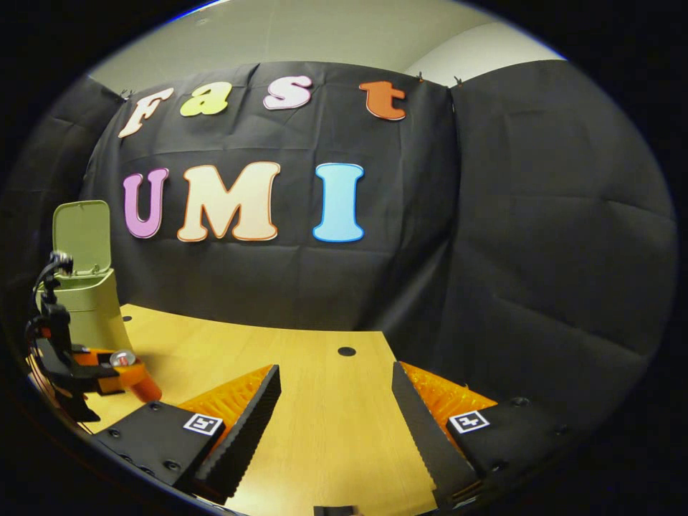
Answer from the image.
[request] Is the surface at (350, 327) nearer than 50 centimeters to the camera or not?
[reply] no
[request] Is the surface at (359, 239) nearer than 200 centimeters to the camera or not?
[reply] yes
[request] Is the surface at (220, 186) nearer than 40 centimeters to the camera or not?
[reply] no
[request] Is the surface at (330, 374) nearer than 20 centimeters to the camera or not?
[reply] no
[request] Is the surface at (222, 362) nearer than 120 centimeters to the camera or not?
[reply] yes
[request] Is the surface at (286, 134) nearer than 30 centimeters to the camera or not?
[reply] no
